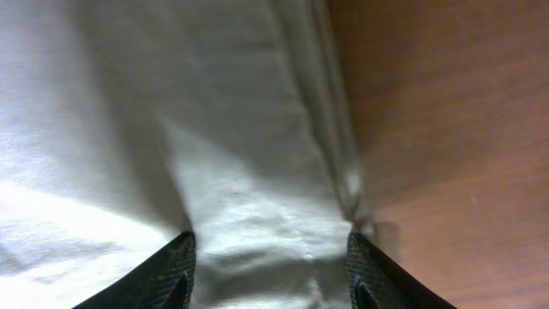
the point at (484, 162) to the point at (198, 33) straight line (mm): 96
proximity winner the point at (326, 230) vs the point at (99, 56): point at (99, 56)
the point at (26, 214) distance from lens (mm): 88
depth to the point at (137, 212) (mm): 90
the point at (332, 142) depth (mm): 80
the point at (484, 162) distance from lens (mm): 91
